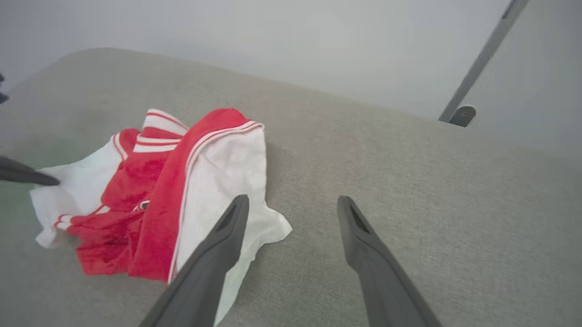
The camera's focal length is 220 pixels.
In camera coordinates, the surface at <203, 255> has a depth of 7 centimetres.
In camera coordinates, the surface at <326, 251> has a depth of 21 centimetres.
In camera coordinates, the surface at <330, 294> has a depth of 19 centimetres.
In camera coordinates, the surface at <455, 305> has a depth of 19 centimetres.
In camera coordinates, the surface at <468, 197> has a depth of 25 centimetres.
